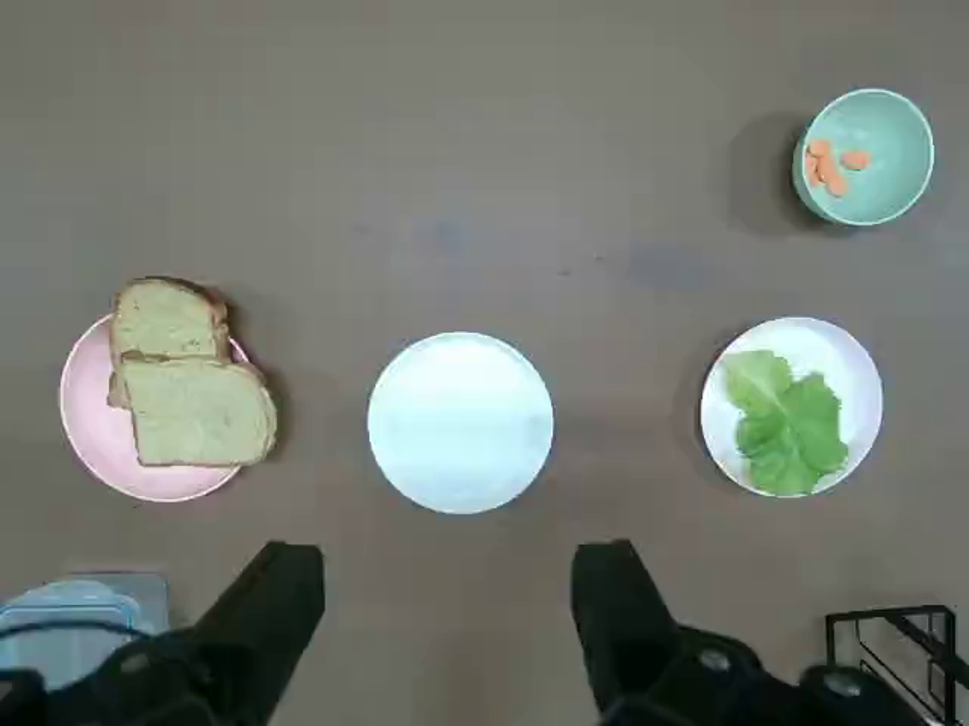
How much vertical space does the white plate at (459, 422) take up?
0.8 in

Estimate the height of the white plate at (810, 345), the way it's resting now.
0.7 in

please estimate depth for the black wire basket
24.7 in

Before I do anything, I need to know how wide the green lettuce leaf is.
4.2 in

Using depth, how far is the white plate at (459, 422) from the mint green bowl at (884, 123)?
19.5 in

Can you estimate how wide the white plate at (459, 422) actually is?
7.2 in

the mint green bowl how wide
5.0 in

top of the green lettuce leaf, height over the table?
1.0 in

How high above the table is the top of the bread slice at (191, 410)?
2.0 in

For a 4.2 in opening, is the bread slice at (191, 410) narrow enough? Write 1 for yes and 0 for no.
0

